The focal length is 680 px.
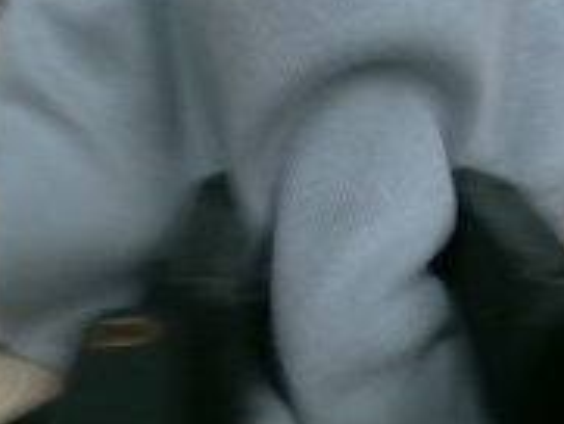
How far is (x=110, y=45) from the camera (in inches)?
3.56

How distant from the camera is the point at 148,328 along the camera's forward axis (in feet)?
0.225

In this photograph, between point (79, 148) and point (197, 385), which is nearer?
point (197, 385)

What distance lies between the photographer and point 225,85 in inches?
3.26

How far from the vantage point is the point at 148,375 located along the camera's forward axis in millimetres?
63

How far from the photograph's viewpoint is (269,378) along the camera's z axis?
0.261 feet

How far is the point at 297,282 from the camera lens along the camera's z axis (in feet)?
0.256

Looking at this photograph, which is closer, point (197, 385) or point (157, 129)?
point (197, 385)

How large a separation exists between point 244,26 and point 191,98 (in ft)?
0.056

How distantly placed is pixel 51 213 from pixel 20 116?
14mm

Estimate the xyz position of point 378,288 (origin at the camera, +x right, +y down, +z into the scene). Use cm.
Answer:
(1.1, 0.9, 7.9)

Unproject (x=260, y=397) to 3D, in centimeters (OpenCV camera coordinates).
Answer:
(-0.3, 2.1, 8.0)

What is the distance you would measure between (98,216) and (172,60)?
23 millimetres

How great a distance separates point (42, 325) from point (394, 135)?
56mm

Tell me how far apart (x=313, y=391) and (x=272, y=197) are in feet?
0.076

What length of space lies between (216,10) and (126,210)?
0.030 m

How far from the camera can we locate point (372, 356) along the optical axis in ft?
0.256

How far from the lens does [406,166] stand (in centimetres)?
8.0

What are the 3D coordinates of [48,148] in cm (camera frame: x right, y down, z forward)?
(-3.2, -0.9, 9.2)

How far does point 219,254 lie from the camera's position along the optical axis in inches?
3.00
